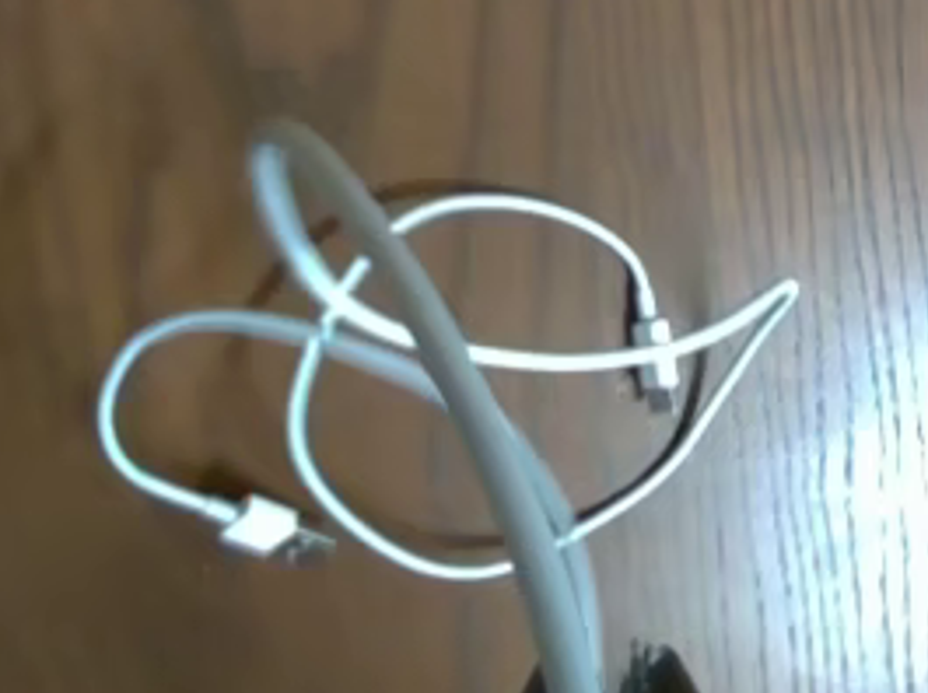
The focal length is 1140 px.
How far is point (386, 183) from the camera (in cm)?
27.4
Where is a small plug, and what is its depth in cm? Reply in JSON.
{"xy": [264, 533], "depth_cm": 28.7}
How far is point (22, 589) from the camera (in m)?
0.283
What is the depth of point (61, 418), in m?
0.276
